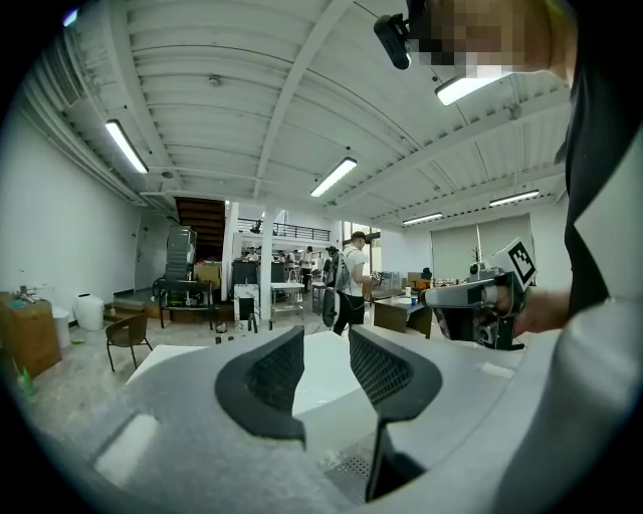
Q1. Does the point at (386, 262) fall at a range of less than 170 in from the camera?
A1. no

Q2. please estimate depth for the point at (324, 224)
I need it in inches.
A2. about 244.1 in

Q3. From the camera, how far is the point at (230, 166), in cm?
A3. about 221.5 cm

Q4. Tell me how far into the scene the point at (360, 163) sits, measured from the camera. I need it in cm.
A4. about 226.8 cm

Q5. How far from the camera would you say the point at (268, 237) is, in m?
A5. about 3.346 m

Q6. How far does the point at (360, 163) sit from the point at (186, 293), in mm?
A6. about 3996 mm

